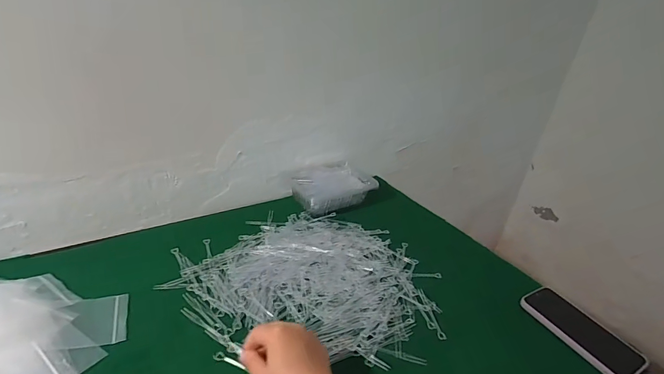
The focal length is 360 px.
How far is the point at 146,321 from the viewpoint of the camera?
0.480m

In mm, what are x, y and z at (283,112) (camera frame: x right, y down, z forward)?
(-94, -147, 716)

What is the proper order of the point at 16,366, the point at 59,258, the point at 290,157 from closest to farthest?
the point at 16,366
the point at 59,258
the point at 290,157

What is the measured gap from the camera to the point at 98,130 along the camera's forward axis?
568 millimetres

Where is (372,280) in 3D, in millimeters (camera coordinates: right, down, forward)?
(65, 150, 585)

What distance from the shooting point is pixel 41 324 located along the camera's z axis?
0.440 meters

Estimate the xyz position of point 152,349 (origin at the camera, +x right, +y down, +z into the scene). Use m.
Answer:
(-0.221, 0.200, 0.448)

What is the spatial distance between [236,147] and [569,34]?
1.147 meters

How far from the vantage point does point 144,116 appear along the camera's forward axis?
1.964 feet

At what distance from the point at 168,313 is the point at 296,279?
0.183 metres

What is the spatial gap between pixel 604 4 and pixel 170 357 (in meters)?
1.411

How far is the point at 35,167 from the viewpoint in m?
0.528

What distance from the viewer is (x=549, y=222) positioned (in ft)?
4.603

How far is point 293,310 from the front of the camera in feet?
1.701

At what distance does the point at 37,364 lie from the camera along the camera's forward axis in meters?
0.399

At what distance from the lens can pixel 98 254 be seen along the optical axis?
22.96 inches

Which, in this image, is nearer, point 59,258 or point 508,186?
point 59,258

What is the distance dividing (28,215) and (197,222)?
24.5cm

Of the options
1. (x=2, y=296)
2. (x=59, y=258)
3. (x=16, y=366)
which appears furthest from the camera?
(x=59, y=258)

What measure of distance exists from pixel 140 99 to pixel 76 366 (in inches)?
15.30

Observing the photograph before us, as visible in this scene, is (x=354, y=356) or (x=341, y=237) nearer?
(x=354, y=356)

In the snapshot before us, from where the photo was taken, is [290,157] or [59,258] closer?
[59,258]

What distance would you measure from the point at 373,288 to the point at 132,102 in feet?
1.589
